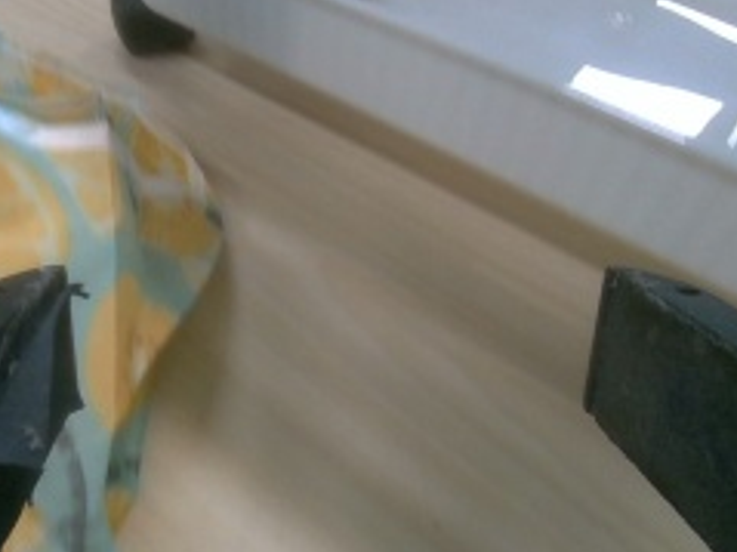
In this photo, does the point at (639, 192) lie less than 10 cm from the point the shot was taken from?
no
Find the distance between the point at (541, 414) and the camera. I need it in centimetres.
Around 20.0 cm.
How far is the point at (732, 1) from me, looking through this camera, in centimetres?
It's 29.3 cm away.
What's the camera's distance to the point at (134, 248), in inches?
About 5.9 in from the camera.
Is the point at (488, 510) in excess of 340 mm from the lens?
no
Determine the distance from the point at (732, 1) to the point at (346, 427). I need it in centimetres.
Roughly 24.0 cm.
